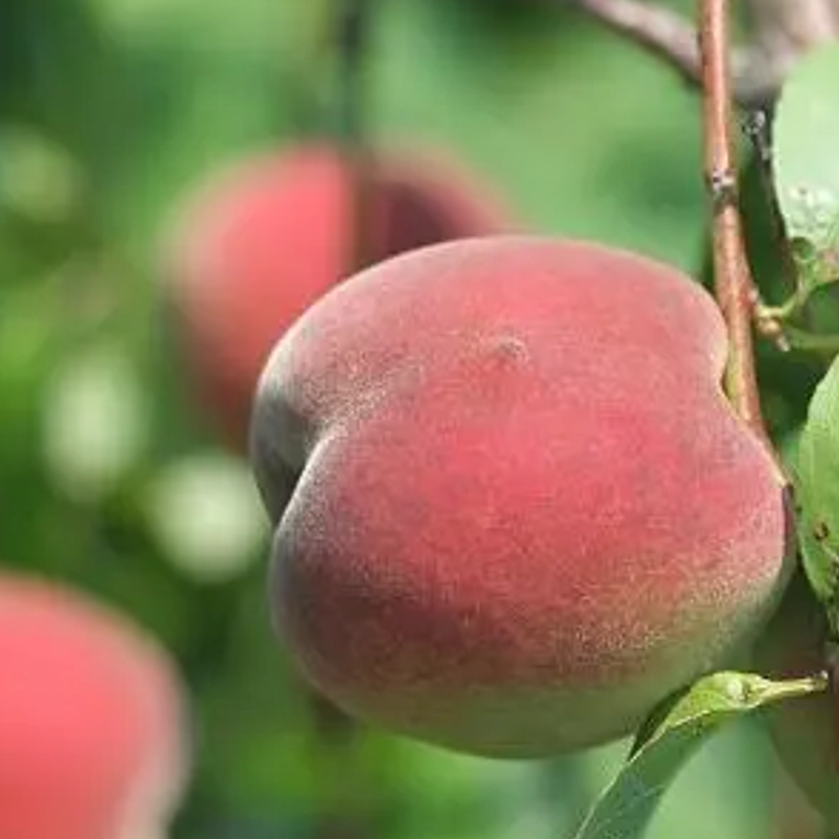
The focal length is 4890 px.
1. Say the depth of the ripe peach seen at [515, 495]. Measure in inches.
Maybe 23.4 in.
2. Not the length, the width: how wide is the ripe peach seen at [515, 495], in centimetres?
Maybe 6.8 cm.
